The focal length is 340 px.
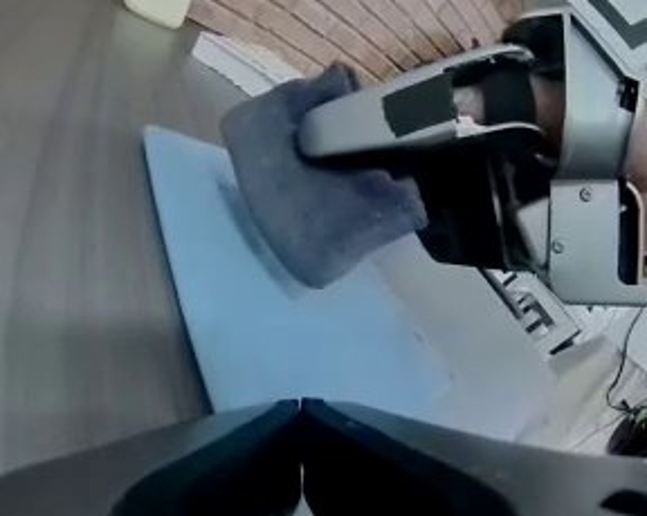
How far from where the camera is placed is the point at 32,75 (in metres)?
0.164

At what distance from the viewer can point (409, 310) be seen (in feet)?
0.884

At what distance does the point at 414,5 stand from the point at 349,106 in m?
0.871

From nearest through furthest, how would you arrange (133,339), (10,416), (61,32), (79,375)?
(10,416)
(79,375)
(133,339)
(61,32)

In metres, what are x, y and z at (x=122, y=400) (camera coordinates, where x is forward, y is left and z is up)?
(0.097, 0.065, -0.048)

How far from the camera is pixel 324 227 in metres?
0.150

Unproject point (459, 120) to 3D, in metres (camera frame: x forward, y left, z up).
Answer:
(0.126, -0.055, 0.055)

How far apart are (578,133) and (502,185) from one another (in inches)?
2.86

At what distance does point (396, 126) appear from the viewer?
0.442 feet

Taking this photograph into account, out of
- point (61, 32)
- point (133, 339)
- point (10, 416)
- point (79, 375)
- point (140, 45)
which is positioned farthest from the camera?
point (140, 45)

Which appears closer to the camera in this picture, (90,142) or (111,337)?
(111,337)

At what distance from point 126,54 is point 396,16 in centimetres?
74.2

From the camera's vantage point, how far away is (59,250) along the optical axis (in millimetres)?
114

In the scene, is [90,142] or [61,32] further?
[61,32]

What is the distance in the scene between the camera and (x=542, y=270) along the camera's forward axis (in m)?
0.129

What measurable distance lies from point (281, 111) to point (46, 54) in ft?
0.705

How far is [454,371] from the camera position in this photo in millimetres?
250

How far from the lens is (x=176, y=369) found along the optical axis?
0.118 meters

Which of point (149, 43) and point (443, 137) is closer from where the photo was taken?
point (443, 137)

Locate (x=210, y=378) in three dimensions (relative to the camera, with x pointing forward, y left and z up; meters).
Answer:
(0.117, 0.041, -0.045)

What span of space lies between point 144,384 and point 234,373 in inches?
1.33

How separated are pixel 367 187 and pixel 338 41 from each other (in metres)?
0.778

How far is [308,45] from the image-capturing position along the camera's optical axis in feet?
2.363
